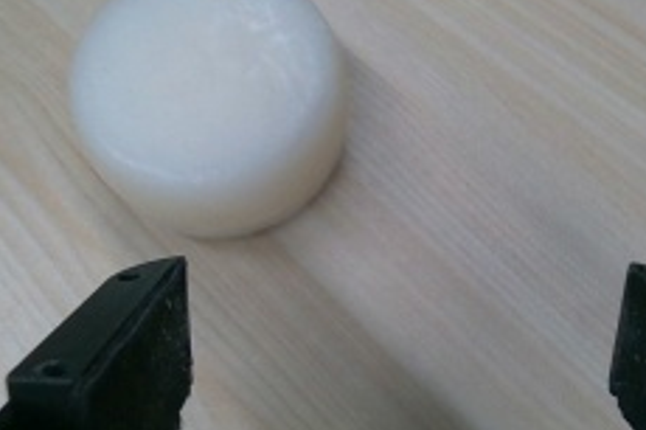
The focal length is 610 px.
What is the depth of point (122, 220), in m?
0.167
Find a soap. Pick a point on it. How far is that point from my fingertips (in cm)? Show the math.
Where the fingertips would meet: at (390, 285), depth ≈ 11.2 cm
Soap: at (206, 91), depth ≈ 13.7 cm
Ahead = object depth - fingertip depth = 13.7 - 11.2 = 2.5 cm
Right of the fingertips ≈ -3.9 cm
Down from the fingertips ≈ -4.2 cm
Straight-line distance = √(ahead² + right² + down²) = √(2.5² + (-3.9)² + (-4.2)²) = 6.3 cm
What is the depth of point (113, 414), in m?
0.071
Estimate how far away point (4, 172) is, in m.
0.172
